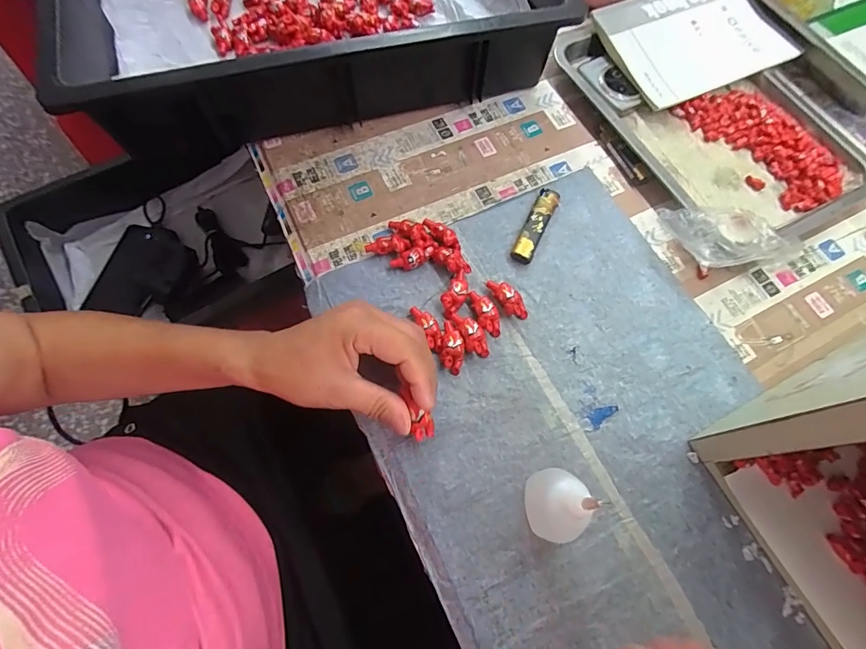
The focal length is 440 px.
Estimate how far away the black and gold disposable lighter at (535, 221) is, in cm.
40.7
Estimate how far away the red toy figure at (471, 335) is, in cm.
36.0
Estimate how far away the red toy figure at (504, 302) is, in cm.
37.5
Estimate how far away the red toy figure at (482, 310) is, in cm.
36.9
